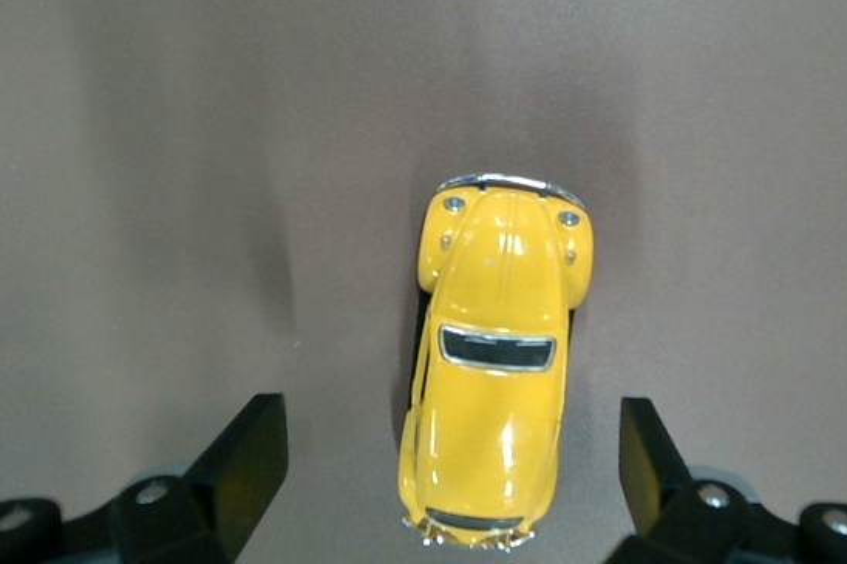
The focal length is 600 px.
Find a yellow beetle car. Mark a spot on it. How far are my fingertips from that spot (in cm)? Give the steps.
Where the fingertips would meet: pixel (459, 413), depth ≈ 16.4 cm
Yellow beetle car: pixel (506, 248), depth ≈ 15.1 cm
Ahead = object depth − fingertip depth = 15.1 − 16.4 = -1.3 cm
Right of the fingertips ≈ 1.3 cm
Down from the fingertips ≈ -4.7 cm
Total distance = √(ahead² + right² + down²) = √((-1.3)² + 1.3² + (-4.7)²) = 5.0 cm
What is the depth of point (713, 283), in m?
0.182
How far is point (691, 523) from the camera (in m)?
0.098
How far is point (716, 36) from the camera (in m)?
0.171
